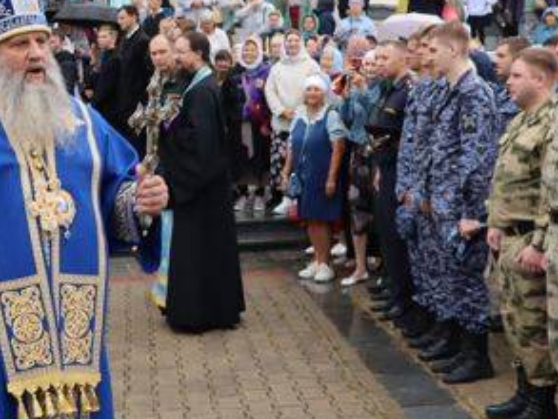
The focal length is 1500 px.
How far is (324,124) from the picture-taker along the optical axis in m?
12.4

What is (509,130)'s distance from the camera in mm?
8024

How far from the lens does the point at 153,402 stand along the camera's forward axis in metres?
8.69

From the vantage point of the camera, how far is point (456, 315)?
9.09m

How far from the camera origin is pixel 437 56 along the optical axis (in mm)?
8846

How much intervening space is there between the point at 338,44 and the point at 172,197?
7231mm

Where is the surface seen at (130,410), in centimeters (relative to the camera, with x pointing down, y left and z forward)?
(114, 84, 850)

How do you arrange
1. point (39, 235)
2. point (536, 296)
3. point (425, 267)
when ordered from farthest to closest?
point (425, 267) > point (536, 296) > point (39, 235)

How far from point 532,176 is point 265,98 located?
711 centimetres

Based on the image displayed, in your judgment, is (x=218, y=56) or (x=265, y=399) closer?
(x=265, y=399)

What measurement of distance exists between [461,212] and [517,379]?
3.32 feet

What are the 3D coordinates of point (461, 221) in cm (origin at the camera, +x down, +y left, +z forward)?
(7, -105, 864)

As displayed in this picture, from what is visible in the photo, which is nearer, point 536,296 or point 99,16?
point 536,296

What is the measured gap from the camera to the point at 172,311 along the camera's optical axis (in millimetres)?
10678

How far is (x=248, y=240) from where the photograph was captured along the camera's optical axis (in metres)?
14.4

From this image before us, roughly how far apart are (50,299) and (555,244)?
2.64m

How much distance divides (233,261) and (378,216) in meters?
1.10

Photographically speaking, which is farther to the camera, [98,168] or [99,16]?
[99,16]

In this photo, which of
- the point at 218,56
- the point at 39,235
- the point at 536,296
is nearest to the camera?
the point at 39,235

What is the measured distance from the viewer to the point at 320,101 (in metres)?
12.6

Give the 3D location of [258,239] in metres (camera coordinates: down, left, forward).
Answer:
(0.28, 0.20, 14.46)

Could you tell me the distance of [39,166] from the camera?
5249mm

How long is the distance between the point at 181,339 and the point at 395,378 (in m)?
2.00
